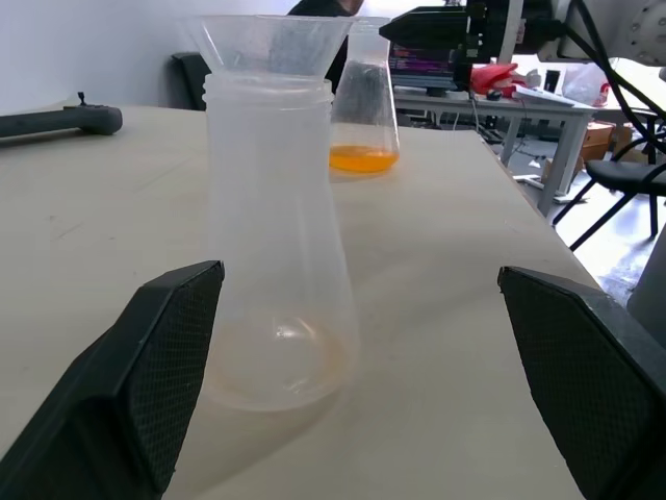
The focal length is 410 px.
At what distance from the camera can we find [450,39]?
0.342 metres

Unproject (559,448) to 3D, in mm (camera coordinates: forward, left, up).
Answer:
(76, -43, -37)

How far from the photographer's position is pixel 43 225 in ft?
1.092

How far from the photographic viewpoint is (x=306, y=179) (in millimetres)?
146

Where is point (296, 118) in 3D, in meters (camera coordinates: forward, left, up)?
(0.131, 0.011, 0.042)

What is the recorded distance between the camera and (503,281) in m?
0.104

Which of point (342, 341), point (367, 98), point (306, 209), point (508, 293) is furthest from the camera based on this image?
point (367, 98)

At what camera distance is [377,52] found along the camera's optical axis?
438 mm

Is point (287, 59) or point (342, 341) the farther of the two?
point (342, 341)

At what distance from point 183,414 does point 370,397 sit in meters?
0.133

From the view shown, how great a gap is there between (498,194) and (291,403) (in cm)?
37.4

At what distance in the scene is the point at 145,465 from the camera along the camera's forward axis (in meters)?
0.062

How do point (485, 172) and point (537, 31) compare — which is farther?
point (485, 172)

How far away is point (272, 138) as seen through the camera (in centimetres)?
13.2

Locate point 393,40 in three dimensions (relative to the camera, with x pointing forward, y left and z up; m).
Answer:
(0.361, -0.055, 0.186)

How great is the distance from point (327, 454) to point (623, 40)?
0.358 metres

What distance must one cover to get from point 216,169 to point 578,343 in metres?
0.114

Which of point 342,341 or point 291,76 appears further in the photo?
point 342,341

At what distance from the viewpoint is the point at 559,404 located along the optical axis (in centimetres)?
7.6

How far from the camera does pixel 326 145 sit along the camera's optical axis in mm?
149

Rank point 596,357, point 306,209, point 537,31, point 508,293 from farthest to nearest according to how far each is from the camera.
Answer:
point 537,31 > point 306,209 > point 508,293 > point 596,357

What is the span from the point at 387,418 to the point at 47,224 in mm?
316

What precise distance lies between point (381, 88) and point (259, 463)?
16.01 inches
